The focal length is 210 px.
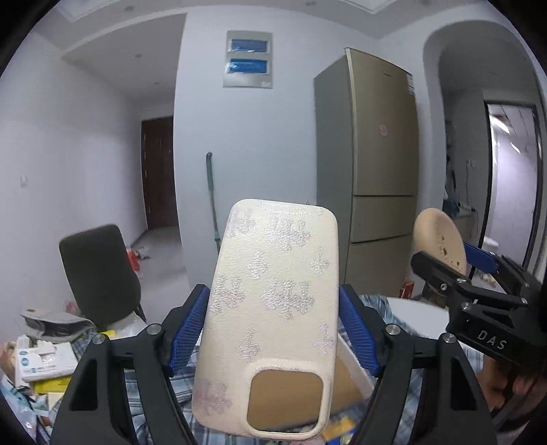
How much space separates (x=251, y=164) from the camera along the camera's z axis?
1.295 metres

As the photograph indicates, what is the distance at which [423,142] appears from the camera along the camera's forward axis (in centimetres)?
114.8

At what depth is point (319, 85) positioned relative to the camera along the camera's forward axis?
1131 mm

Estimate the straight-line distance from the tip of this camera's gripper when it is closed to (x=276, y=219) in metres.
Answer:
0.042

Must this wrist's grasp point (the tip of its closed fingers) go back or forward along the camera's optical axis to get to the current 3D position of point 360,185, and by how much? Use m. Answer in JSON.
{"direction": "forward", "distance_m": 0.838}

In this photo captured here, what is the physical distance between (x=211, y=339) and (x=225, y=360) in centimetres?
1.3

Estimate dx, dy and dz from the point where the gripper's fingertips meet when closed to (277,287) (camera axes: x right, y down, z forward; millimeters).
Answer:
(3, -5, -21)

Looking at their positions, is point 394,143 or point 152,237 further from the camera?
point 152,237

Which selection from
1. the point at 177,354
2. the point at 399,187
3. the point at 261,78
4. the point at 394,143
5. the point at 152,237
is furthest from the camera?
the point at 152,237

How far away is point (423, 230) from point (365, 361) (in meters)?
0.118

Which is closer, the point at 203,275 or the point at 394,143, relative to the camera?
the point at 394,143

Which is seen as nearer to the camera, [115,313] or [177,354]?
[177,354]

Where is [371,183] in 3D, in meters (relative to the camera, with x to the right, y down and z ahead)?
(0.505, -0.245, 0.976)

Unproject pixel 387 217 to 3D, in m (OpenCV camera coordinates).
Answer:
(0.647, -0.079, 1.061)

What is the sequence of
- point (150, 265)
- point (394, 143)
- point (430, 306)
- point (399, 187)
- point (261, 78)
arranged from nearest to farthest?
point (430, 306)
point (394, 143)
point (399, 187)
point (261, 78)
point (150, 265)

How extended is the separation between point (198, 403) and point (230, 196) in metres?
1.302

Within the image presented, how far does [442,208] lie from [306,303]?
186.1cm

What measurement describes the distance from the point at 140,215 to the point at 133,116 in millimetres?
1823

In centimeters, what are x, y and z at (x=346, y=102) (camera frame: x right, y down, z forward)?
(37.8, -66.3, 88.7)

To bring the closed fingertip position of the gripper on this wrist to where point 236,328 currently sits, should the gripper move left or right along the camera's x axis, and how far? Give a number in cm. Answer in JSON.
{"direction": "left", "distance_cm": 1.8}

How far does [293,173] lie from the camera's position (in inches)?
54.11

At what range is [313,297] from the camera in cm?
10.6

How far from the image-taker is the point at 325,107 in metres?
1.119

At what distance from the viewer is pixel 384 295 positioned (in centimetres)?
125.0

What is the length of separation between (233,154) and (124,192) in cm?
248.9

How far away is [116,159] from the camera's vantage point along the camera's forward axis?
7.554 ft

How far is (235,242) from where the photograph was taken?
0.124 metres
